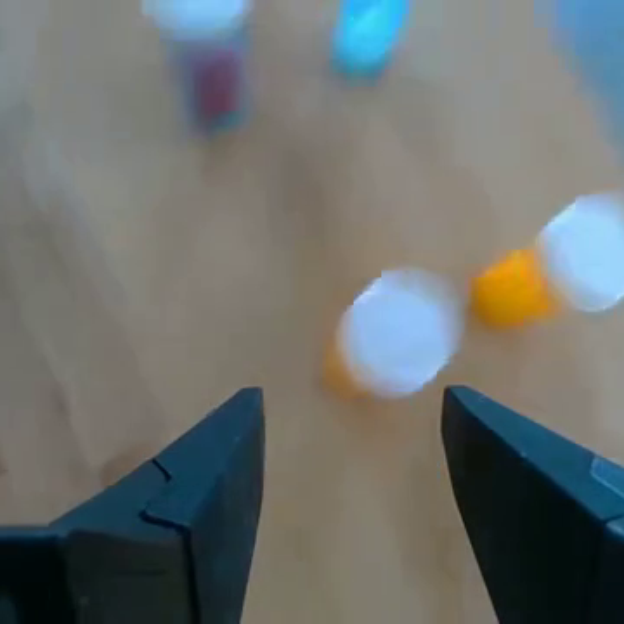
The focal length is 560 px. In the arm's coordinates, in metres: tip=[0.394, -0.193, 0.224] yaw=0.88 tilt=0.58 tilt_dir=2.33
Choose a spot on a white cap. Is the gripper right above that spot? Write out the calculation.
White cap: at (593, 241)
Going straight down, the gripper lands at: (322, 421)
Error right in the image ≈ 0.064 m
Error up in the image ≈ 0.042 m
Image right, in the arm's axes = (cos(yaw), sin(yaw)) = (cos(0.88), sin(0.88)) = (0.637, 0.771)
Image up, in the arm's axes = (-sin(yaw), cos(yaw)) = (-0.771, 0.637)
Move = error right × image right + error up × image up = 0.064 × (0.637, 0.771) + 0.042 × (-0.771, 0.637) = (0.008, 0.076) m
Target = tip + move = (0.394, -0.193) + (0.008, 0.076) = (0.402, -0.117) m
Length of the move = √(0.008² + 0.076²) = 0.076 m
Lined up (within 0.02 m)? 0.076 ≥ 0.02, so no
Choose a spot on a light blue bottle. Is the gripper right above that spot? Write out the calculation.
Light blue bottle: at (380, 32)
Going straight down, the gripper lands at: (322, 421)
Error right in the image ≈ 0.019 m
Error up in the image ≈ 0.128 m
Image right, in the arm's axes = (cos(yaw), sin(yaw)) = (cos(0.88), sin(0.88)) = (0.637, 0.771)
Image up, in the arm's axes = (-sin(yaw), cos(yaw)) = (-0.771, 0.637)
Move = error right × image right + error up × image up = 0.019 × (0.637, 0.771) + 0.128 × (-0.771, 0.637) = (-0.087, 0.096) m
Target = tip + move = (0.394, -0.193) + (-0.087, 0.096) = (0.307, -0.097) m
Length of the move = √((-0.087)² + 0.096²) = 0.130 m
Lined up (within 0.02 m)? 0.130 ≥ 0.02, so no
